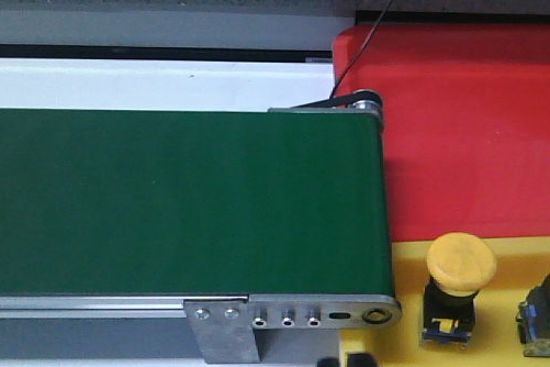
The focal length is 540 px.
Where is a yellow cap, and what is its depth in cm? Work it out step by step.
Location: (460, 258)
Endpoints: (427, 264), (495, 264)
Apparent size = 495 - 427 = 68 px
Real size ≈ 3.6 cm
Depth = focal length × real size / apparent size = 540 × 3.6 / 68 = 28.6 cm
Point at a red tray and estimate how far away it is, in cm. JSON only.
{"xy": [526, 131], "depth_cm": 46.8}
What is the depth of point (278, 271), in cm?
29.0
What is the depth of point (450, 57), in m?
0.512
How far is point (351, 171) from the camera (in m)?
0.338
